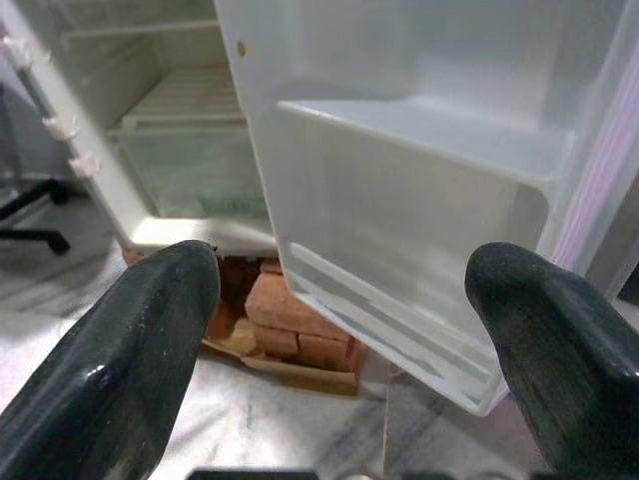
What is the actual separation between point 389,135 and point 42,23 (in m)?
0.623

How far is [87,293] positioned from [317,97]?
39.27 inches

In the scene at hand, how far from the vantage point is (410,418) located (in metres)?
0.794

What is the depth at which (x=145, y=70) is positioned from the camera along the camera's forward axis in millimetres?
885

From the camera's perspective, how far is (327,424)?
80.4 centimetres

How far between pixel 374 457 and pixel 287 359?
0.257 m

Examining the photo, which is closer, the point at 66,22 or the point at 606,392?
the point at 606,392

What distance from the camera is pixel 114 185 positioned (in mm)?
820

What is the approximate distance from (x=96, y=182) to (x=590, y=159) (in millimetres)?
801

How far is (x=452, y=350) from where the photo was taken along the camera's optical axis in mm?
501

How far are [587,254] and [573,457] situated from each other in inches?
13.22

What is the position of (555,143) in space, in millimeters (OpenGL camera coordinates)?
(180, 73, -308)

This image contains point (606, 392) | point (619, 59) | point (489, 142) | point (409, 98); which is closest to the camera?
point (606, 392)

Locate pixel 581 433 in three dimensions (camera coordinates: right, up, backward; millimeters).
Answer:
(41, -31, -63)

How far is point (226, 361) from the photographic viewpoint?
0.926m

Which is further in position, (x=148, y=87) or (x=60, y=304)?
(x=60, y=304)

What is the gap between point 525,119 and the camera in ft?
1.082

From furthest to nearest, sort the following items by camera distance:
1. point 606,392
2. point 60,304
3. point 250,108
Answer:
point 60,304, point 250,108, point 606,392

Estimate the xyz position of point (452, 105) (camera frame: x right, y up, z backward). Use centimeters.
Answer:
(12.1, 12.3, -37.2)

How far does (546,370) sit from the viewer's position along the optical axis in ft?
0.232

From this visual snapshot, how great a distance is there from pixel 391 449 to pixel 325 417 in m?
0.140

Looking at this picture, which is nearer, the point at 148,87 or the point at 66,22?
the point at 66,22

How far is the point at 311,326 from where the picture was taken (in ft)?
2.585
